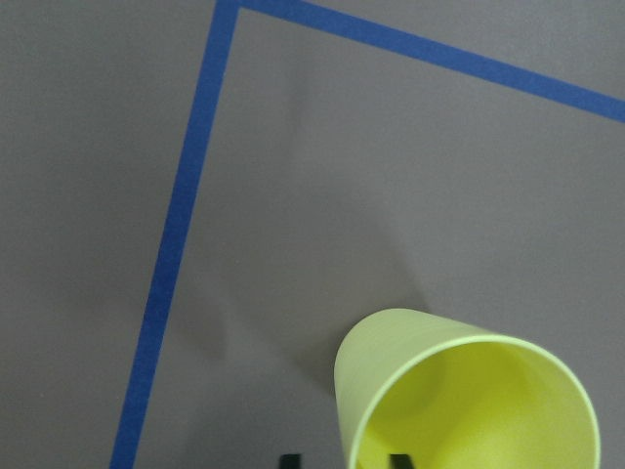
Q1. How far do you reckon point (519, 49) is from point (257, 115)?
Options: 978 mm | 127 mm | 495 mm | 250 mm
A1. 127 mm

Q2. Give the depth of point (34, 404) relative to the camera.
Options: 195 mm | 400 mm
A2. 195 mm

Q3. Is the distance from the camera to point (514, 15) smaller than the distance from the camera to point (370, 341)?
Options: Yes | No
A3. No

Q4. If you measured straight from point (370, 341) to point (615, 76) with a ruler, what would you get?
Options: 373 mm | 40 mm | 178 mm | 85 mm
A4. 178 mm

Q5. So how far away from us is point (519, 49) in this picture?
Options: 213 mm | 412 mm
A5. 213 mm

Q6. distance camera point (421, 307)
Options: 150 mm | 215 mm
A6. 215 mm

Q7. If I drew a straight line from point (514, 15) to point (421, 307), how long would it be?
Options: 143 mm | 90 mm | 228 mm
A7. 143 mm

